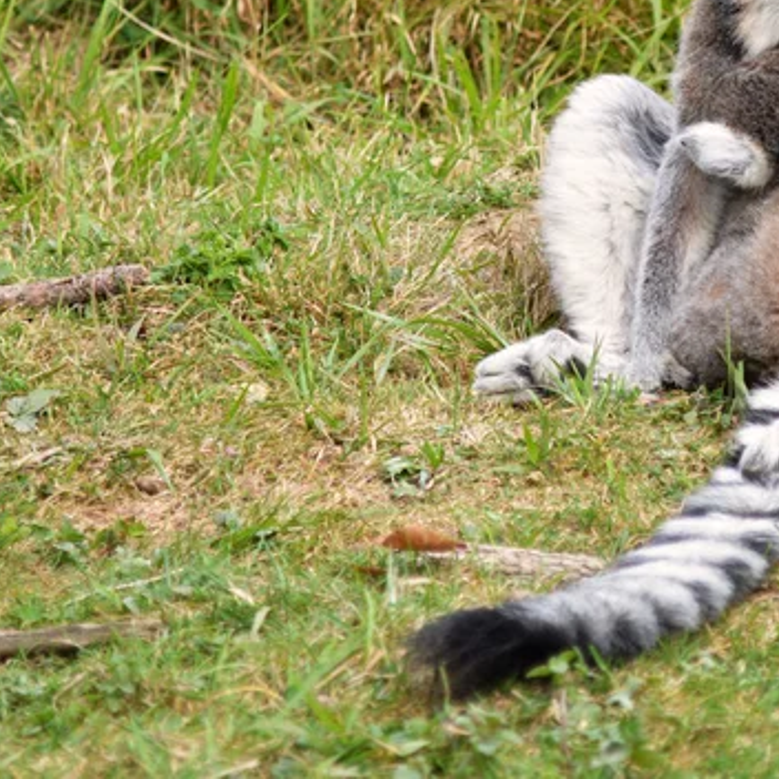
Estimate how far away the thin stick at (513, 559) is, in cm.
642.6
